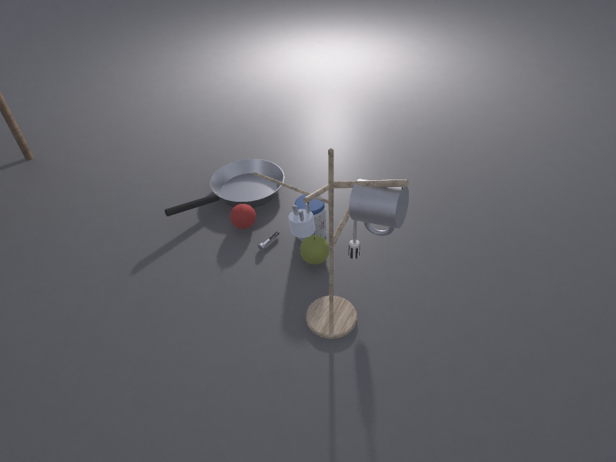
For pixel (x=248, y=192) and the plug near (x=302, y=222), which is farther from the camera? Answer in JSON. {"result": "pixel (x=248, y=192)"}
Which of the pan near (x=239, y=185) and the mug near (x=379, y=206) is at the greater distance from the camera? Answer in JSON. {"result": "pan"}
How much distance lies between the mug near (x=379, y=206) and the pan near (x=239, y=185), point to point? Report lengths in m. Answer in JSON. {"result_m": 0.827}
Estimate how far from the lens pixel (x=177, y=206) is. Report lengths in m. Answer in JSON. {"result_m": 1.338}
